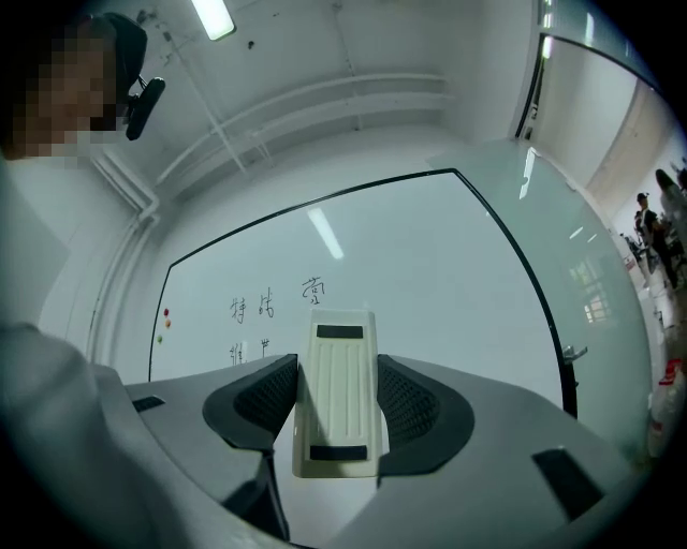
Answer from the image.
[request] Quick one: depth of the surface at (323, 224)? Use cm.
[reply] 39.4cm
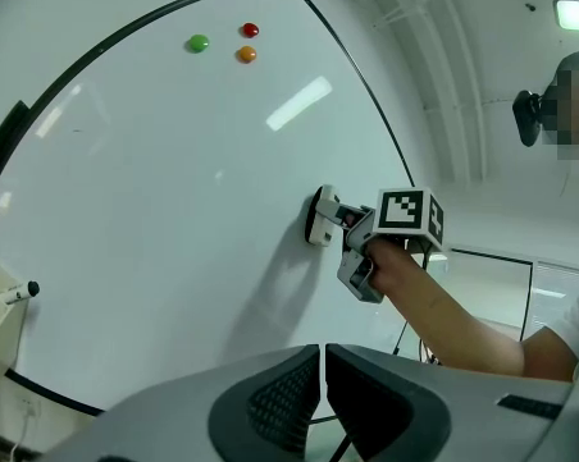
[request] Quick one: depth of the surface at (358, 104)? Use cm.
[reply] 43.7cm
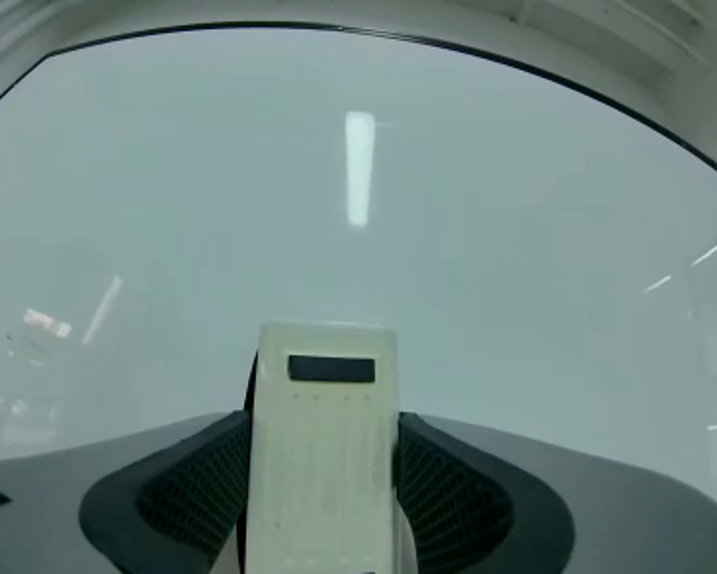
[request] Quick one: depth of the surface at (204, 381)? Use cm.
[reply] 12.5cm
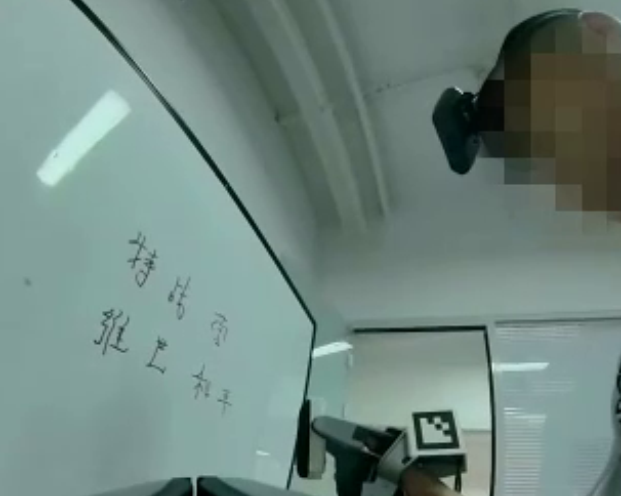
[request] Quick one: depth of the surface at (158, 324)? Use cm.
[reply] 37.0cm
